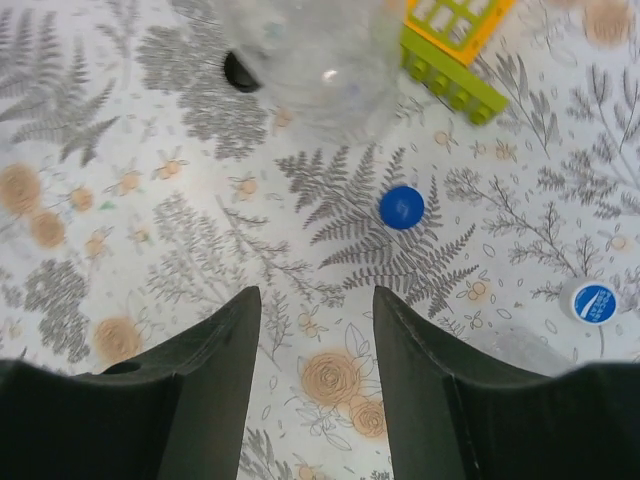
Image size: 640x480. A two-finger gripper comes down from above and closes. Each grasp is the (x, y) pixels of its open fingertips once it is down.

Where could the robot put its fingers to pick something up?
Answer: [[412, 24], [473, 143]]

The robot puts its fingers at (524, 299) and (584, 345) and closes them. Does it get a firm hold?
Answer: No

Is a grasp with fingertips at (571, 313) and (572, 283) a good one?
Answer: No

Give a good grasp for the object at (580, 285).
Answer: [[565, 334], [600, 261]]

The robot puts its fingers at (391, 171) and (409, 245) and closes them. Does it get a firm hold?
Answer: Yes

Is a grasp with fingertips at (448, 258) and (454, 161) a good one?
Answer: No

